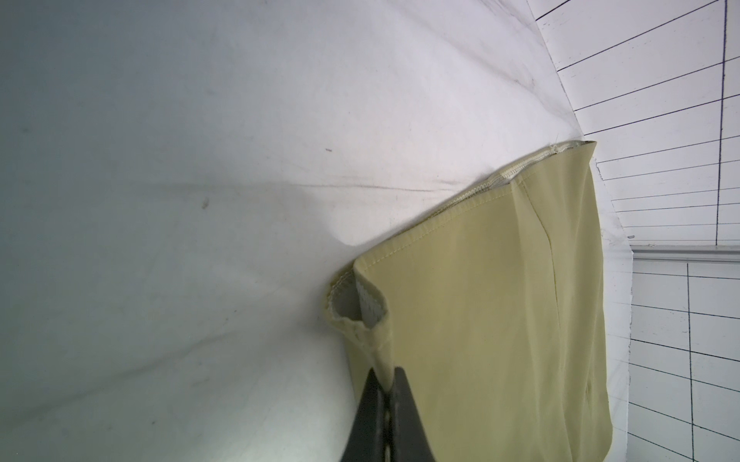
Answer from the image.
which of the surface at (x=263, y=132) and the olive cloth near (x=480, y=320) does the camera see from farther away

olive cloth near (x=480, y=320)

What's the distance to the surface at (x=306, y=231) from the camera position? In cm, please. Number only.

10.8

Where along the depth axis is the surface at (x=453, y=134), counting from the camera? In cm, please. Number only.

16.8

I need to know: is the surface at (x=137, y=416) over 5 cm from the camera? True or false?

True.

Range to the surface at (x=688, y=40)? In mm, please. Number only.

289

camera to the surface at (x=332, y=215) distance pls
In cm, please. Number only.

11.5

